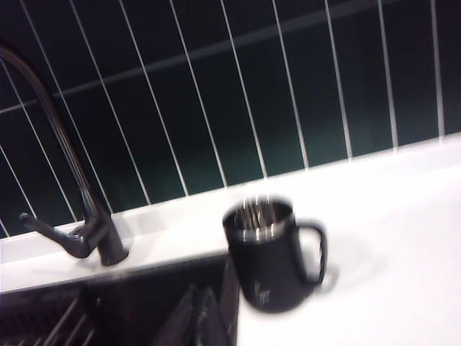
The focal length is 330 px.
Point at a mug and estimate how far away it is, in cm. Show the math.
Pixel: (270, 262)
Edge pixels: (261, 197), (298, 305)
Size in the image = √((298 - 261)² + (305 - 197)²) = 114 px
Physical size ≈ 13.1 cm
Depth = focal length · physical size / size in the image = 330 · 13.1 / 114 = 37.9 cm
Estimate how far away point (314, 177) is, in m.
0.59
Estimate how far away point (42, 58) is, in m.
0.55
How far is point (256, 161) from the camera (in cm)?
59.6
